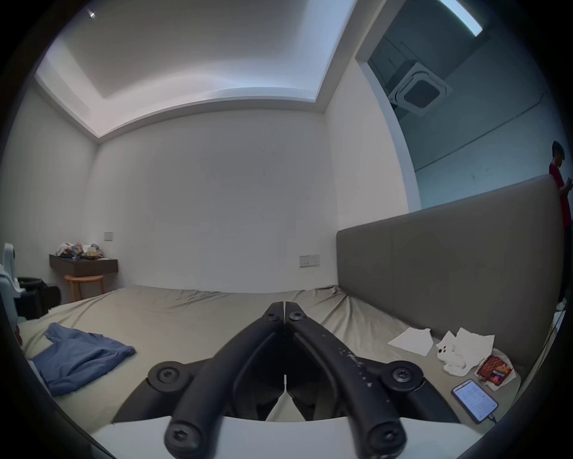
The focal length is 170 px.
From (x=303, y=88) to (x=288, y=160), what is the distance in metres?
1.020

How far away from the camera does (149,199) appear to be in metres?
1.306

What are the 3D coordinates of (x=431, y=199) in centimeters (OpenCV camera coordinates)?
(421.4, -88.3, 372.4)

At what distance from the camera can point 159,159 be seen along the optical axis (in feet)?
4.437

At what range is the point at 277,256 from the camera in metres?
1.410

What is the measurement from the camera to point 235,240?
54.38 inches

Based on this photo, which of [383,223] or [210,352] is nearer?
[210,352]

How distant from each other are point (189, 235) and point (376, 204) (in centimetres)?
146.9

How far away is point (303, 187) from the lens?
150.3 cm

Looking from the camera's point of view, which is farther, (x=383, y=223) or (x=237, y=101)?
(x=237, y=101)

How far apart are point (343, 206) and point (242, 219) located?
870 mm

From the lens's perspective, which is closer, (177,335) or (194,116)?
(177,335)

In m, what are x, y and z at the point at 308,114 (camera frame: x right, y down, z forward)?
(0.244, -1.305, 1.620)

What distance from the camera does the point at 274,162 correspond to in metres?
1.499

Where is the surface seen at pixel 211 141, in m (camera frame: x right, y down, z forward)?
(-0.759, -0.887, 1.444)

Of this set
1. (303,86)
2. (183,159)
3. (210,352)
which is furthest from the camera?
(303,86)

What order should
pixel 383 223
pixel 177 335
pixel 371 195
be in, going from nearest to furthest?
pixel 177 335, pixel 383 223, pixel 371 195

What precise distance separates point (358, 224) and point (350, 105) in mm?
964

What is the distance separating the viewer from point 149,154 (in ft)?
4.395

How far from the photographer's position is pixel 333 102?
4.453 ft

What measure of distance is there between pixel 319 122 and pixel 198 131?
4.308 feet

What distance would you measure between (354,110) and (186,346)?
173.7cm

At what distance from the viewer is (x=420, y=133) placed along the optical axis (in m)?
3.493
